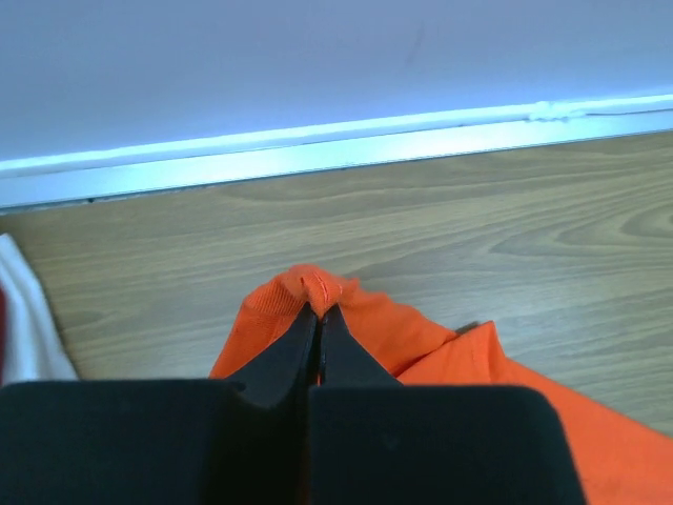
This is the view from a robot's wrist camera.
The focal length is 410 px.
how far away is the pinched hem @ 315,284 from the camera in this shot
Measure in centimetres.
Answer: 13.7 cm
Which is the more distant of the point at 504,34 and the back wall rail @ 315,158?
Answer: the back wall rail @ 315,158
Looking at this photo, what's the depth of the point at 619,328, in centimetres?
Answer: 26.0 cm
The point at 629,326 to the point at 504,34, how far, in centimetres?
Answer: 19.5 cm
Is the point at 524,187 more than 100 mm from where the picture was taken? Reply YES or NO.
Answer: YES
